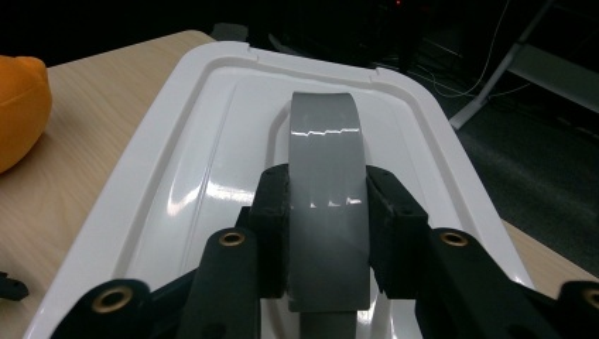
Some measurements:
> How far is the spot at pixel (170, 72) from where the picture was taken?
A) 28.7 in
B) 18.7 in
B
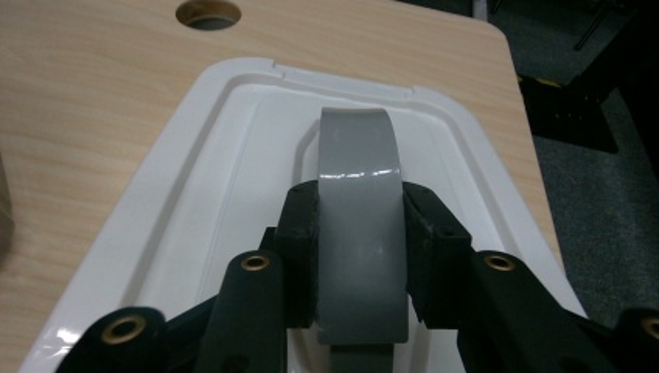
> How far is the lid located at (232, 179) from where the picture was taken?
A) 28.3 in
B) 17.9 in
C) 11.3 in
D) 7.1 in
D
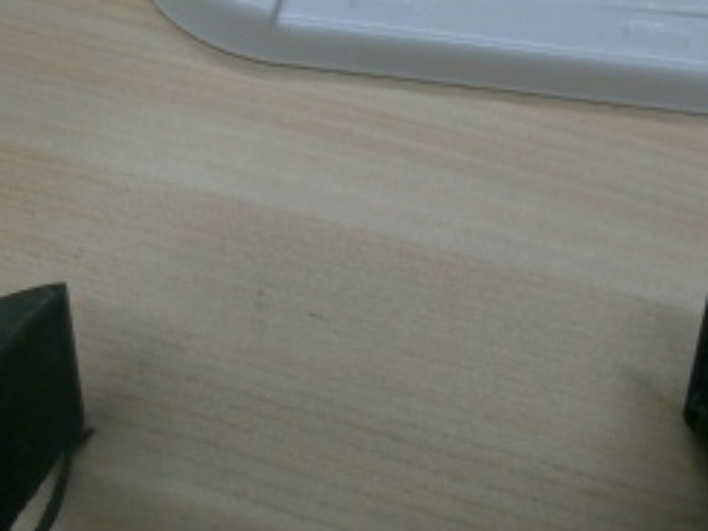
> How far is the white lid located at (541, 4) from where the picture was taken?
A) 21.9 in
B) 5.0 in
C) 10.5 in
B
